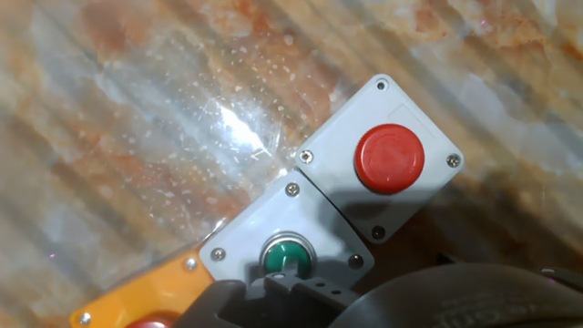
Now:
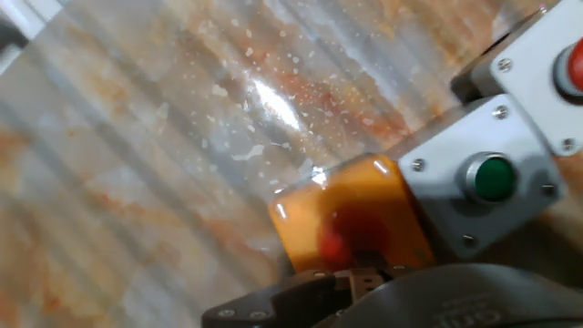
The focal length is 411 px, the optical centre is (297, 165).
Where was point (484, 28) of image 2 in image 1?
[322, 102]
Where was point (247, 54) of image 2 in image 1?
[79, 137]
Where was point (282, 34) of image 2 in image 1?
[116, 114]
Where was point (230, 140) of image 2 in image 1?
[64, 228]
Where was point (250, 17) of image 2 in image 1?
[82, 100]
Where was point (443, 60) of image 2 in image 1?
[283, 135]
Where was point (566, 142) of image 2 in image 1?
[374, 230]
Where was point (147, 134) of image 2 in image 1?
out of view
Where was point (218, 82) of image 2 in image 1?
[49, 168]
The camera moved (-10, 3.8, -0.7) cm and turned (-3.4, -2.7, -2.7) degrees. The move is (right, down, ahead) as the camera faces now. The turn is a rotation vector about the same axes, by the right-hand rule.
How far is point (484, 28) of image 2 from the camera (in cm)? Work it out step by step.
Same point in image 1: (322, 102)
Lens distortion: small
Corrected for the turn = (322, 102) rotated by (3.4, 2.7, 2.7) degrees = (345, 78)
Shift in x = 345 − 484 = -139 px
Pixels from centre = 345 − 297 = 48 px
Depth = (focal length × move right − pixels from centre × move ahead) ÷ shift = (411 × (-10) − 48 × (-0.7)) ÷ (-139) = (-4110 − (-33.6)) ÷ (-139) = -4076.4 ÷ (-139) = 29.3 cm
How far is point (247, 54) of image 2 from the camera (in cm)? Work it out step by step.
Same point in image 1: (79, 137)
Lens distortion: small
Corrected for the turn = (79, 137) rotated by (3.4, 2.7, 2.7) degrees = (104, 104)
Shift in x = 104 − 247 = -143 px
Pixels from centre = 104 − 297 = -193 px
Depth = (focal length × move right − pixels from centre × move ahead) ÷ shift = (411 × (-10) − (-193) × (-0.7)) ÷ (-143) = (-4110 − 135.1) ÷ (-143) = -4245.1 ÷ (-143) = 29.7 cm
